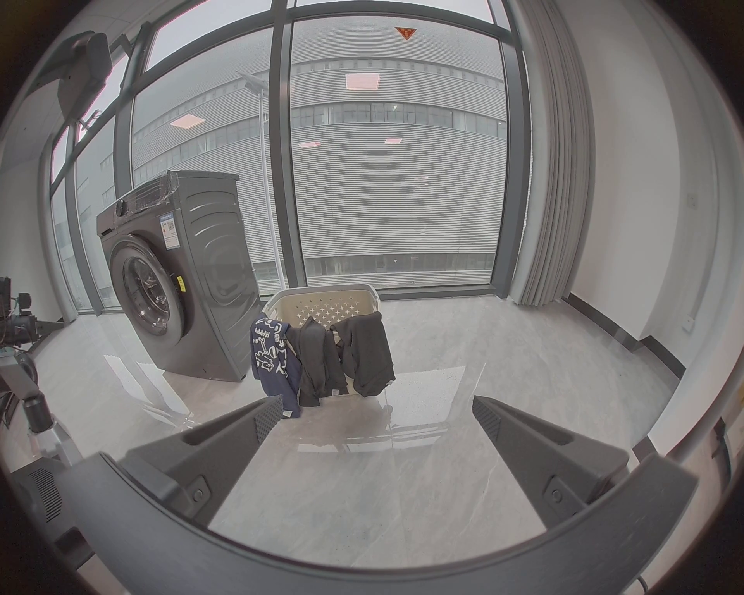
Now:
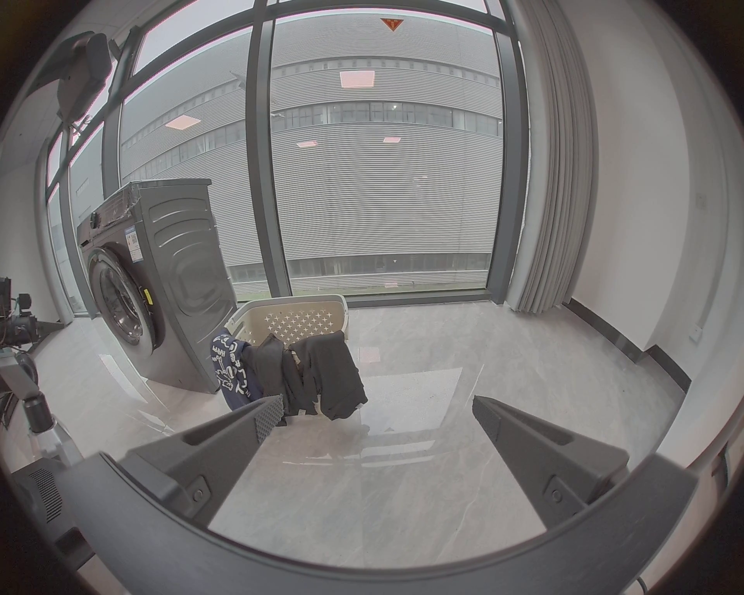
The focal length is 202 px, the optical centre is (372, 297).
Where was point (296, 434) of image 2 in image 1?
[327, 414]
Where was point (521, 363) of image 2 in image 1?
[526, 349]
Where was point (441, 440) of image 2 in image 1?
[461, 414]
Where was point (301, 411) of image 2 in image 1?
[334, 391]
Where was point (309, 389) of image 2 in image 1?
[347, 366]
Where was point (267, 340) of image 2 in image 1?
[308, 322]
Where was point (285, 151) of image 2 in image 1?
[304, 152]
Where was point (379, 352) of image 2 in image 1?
[396, 340]
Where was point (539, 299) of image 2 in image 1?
[540, 293]
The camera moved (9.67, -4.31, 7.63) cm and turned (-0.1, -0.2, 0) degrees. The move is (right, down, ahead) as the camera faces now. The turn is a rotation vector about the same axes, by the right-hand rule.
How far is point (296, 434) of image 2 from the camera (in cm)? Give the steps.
In image 1: (327, 414)
Lens distortion: too large to triangulate
Depth by eye ≈ 56.4 cm
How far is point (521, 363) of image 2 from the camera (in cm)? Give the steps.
In image 1: (526, 349)
Lens distortion: too large to triangulate
Depth by eye ≈ 79.4 cm
